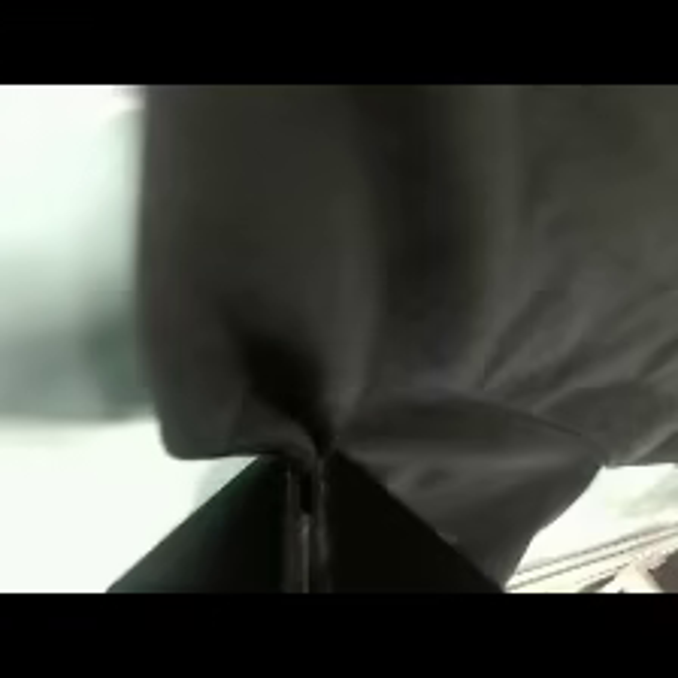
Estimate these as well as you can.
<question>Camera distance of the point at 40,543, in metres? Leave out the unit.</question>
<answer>0.154</answer>
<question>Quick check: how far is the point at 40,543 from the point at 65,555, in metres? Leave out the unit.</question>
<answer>0.010</answer>
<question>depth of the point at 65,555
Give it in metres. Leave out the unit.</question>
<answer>0.163</answer>
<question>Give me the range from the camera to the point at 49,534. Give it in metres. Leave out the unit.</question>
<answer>0.154</answer>
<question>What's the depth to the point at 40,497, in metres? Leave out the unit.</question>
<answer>0.143</answer>
